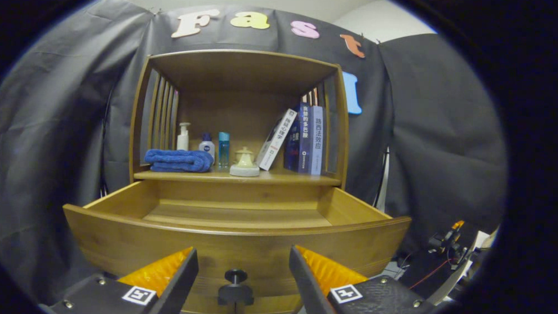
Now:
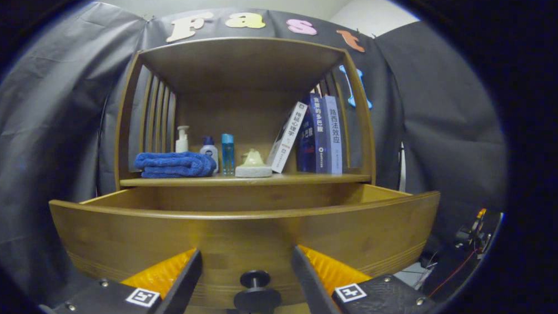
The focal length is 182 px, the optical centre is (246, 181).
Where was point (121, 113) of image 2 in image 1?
[134, 113]
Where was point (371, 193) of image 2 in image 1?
[341, 198]
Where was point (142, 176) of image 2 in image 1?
[151, 169]
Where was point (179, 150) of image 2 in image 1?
[180, 144]
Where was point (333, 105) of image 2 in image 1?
[320, 115]
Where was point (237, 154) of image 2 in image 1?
[232, 150]
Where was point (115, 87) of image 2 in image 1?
[120, 80]
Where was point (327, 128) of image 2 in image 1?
[312, 135]
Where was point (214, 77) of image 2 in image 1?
[215, 80]
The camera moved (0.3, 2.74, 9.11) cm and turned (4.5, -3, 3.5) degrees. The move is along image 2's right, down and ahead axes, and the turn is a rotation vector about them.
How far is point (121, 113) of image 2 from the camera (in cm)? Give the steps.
In image 1: (134, 113)
Lens distortion: too large to triangulate
Depth ≈ 29.8 cm
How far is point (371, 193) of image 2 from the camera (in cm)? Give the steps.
In image 1: (341, 198)
Lens distortion: too large to triangulate
Depth ≈ 29.3 cm
